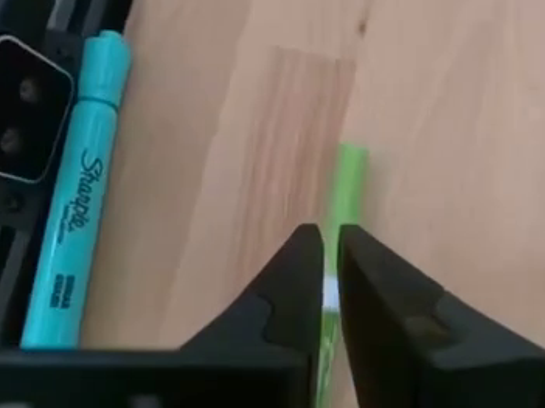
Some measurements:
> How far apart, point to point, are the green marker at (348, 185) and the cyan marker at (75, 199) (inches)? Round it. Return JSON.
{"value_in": 4}
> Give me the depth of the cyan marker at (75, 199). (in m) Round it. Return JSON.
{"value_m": 0.18}
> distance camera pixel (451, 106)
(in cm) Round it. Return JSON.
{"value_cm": 19}
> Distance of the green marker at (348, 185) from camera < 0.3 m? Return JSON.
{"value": true}
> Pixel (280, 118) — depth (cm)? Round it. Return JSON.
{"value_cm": 19}
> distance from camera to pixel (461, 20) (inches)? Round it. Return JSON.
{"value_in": 7}
